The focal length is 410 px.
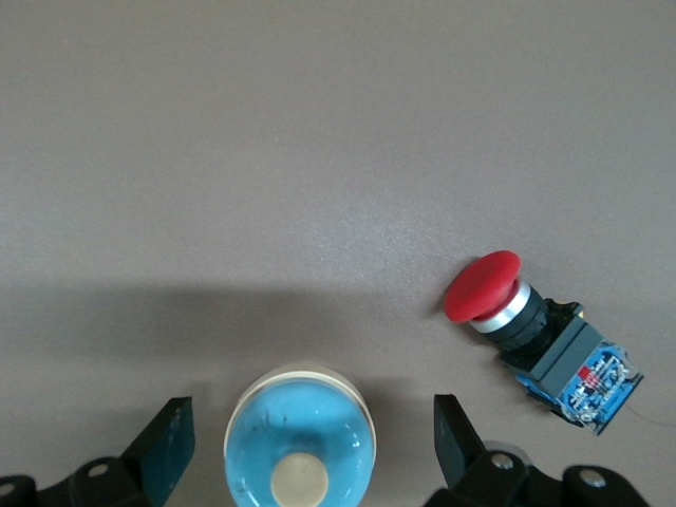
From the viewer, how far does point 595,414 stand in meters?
0.16

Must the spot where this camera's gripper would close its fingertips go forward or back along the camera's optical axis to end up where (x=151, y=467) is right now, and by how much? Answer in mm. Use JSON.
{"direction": "back", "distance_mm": 47}

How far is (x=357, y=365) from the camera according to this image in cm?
18.5

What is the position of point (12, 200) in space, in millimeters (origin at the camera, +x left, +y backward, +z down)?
(143, -177, -24)

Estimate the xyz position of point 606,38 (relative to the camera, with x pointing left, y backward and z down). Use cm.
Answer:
(-13.5, -20.5, -11.0)

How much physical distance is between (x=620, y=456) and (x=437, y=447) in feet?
0.37

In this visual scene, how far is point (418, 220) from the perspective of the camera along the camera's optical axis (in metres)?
0.19

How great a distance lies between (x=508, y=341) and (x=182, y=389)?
0.462 ft

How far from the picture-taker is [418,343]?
188mm

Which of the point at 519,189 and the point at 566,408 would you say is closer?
the point at 566,408

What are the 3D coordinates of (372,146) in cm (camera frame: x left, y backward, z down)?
(-1.5, -19.2, -5.1)

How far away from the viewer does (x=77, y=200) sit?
0.589 ft

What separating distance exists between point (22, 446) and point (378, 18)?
24.9 centimetres

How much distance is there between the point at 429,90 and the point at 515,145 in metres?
0.05

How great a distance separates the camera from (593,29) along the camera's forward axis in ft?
0.67

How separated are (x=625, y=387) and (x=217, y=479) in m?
0.18

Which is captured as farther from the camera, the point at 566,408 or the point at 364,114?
the point at 364,114

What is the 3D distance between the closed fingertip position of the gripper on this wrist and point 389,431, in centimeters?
4.4

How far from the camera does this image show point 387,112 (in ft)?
0.64

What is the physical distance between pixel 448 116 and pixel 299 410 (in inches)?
5.84

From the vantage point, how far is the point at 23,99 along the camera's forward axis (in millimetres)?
180

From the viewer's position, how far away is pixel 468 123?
19.7 centimetres

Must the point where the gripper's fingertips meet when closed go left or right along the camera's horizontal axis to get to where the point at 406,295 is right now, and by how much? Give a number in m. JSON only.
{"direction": "right", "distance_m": 0.041}

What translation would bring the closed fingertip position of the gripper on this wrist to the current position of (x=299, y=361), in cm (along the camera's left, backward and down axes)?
(0.8, -2.0, -1.2)
